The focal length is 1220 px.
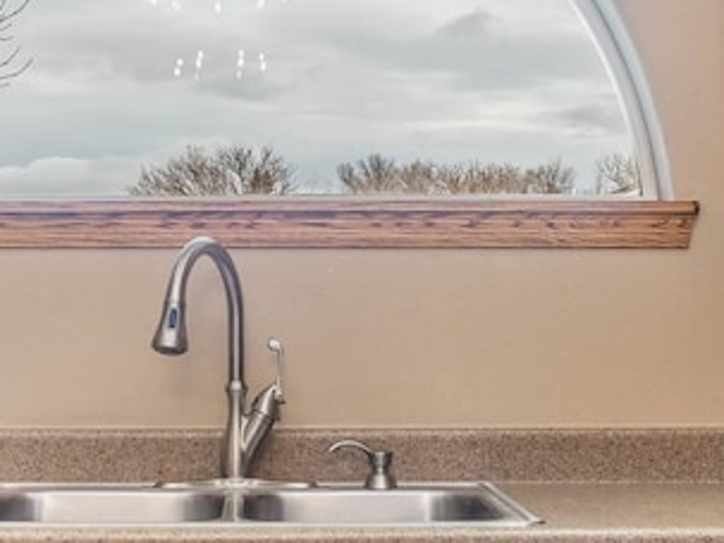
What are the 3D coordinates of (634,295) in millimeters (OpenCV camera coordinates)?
(466, 41, 2164)

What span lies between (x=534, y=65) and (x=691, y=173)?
13.4 inches

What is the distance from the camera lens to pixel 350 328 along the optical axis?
2.12 m

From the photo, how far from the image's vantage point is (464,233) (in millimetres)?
2129

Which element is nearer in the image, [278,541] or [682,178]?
[278,541]

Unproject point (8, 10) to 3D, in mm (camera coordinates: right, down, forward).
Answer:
(-650, -480, 2187)

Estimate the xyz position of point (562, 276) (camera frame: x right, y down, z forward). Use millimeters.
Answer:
(344, 8, 2155)

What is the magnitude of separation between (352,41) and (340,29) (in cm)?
3

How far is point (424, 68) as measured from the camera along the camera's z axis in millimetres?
2244

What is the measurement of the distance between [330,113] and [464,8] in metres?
0.31

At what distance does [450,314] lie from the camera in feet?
7.00

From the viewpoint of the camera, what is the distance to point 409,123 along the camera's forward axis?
2.24 metres

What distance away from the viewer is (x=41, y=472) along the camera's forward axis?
2022mm

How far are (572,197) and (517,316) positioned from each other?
259 millimetres

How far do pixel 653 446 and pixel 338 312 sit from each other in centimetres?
58

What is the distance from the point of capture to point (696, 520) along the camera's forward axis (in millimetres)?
1688

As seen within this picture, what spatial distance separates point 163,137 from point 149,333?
0.37 m

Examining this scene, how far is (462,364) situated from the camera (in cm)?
213

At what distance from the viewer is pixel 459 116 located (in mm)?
2249

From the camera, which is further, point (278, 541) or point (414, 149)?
point (414, 149)
